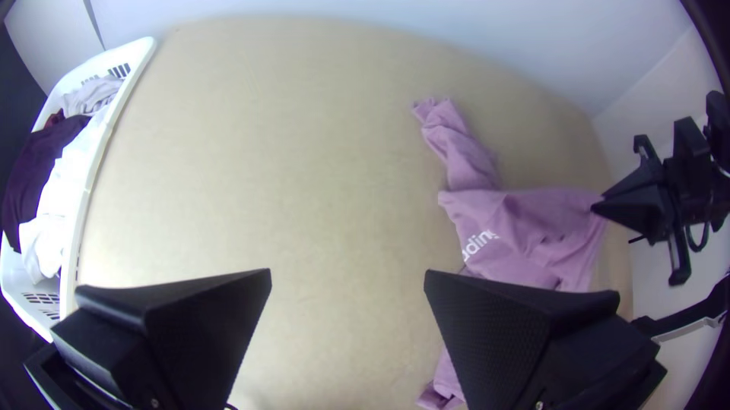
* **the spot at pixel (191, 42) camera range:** 347 mm
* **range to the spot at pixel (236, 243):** 260 mm
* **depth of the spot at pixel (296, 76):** 350 mm
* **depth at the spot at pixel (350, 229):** 289 mm
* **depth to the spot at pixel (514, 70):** 586 mm
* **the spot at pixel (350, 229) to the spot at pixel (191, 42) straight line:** 443 mm
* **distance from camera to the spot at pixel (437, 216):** 315 mm
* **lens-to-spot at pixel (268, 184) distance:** 288 mm
